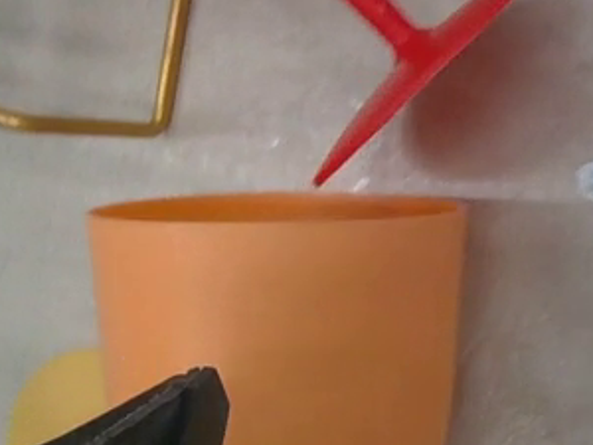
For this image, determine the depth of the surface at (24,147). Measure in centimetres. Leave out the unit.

29.4

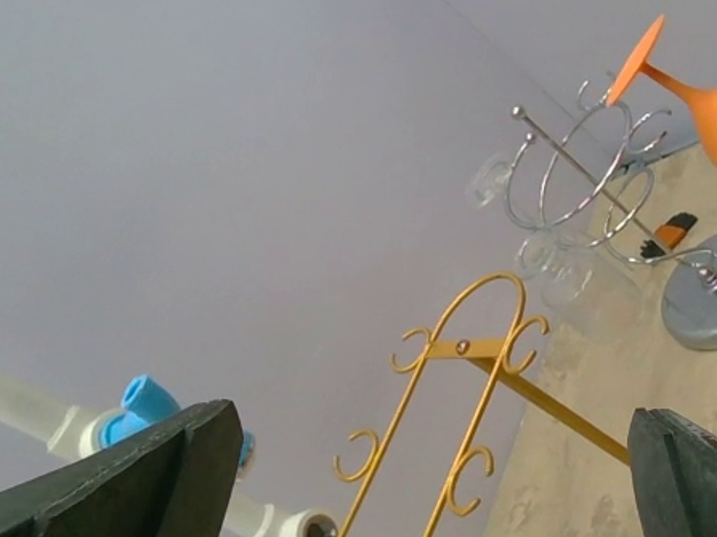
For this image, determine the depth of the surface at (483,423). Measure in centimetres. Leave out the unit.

84.7

